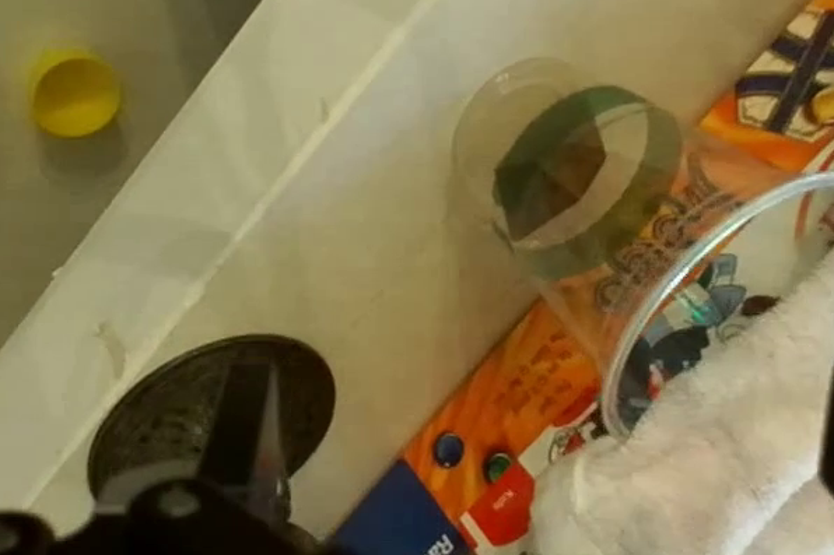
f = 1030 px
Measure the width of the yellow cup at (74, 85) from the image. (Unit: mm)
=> Looks like 58 mm.
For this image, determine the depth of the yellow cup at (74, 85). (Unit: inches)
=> Roughly 26.2 in.
